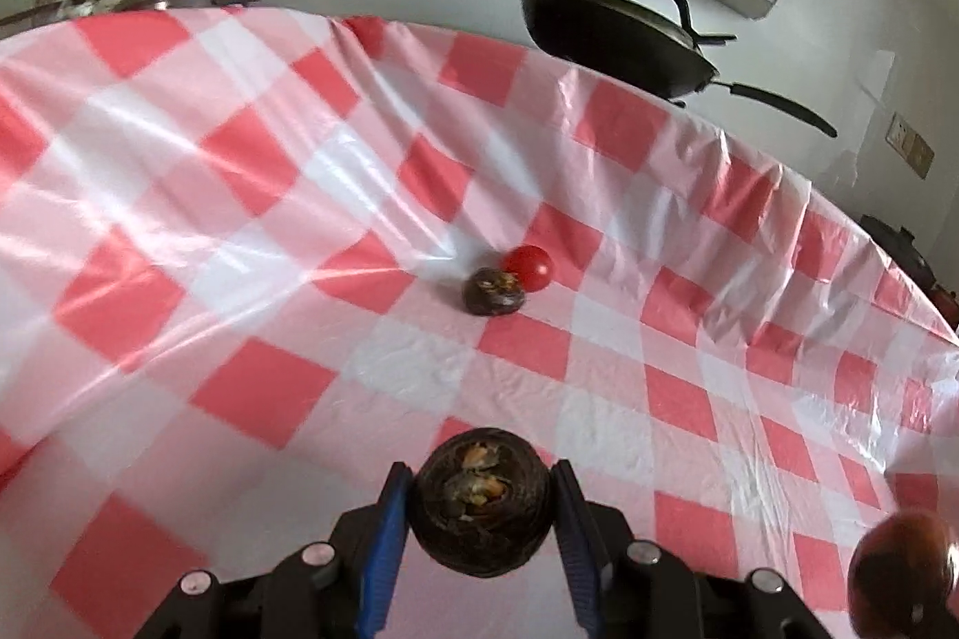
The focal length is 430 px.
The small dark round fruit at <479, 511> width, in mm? 37 millimeters
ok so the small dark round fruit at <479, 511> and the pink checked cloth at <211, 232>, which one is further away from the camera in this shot the pink checked cloth
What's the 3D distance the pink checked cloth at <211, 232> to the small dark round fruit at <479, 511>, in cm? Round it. 19 centimeters
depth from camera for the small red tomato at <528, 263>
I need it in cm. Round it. 29 centimeters
